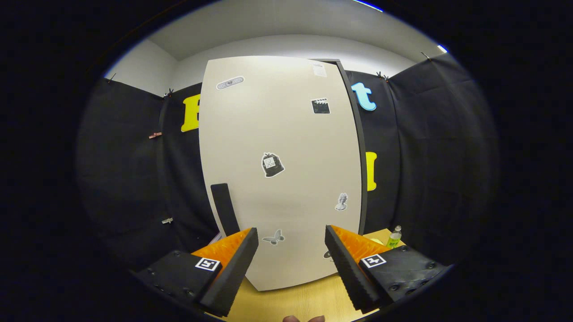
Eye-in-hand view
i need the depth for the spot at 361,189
That's 14.1 in.
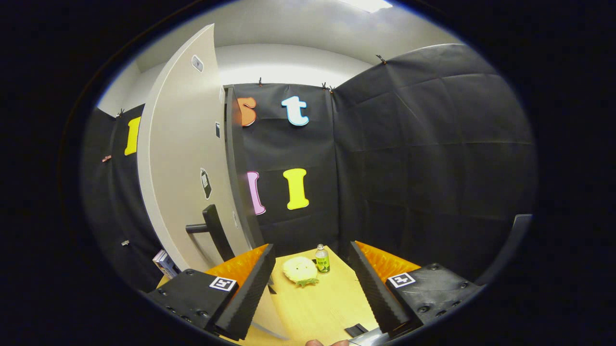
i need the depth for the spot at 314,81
That's 45.1 in.
